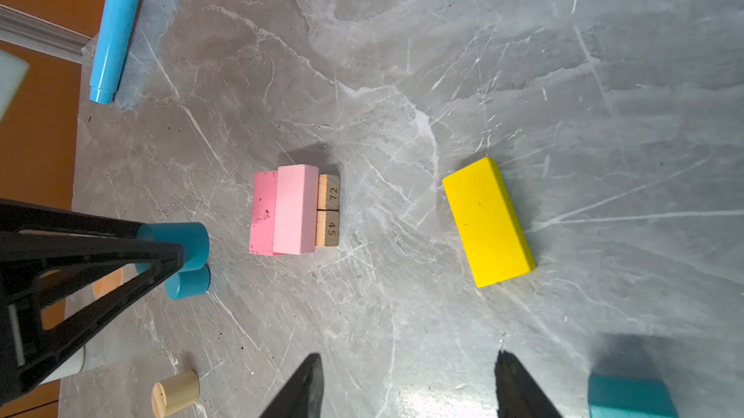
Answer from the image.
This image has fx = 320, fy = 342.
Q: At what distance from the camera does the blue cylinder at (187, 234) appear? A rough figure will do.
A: 20 centimetres
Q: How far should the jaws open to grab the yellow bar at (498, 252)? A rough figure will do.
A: 3 centimetres
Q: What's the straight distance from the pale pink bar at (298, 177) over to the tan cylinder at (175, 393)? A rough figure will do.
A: 25 centimetres
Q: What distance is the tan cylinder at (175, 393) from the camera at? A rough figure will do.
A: 31 centimetres
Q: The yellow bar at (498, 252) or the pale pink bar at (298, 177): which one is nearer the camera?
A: The yellow bar
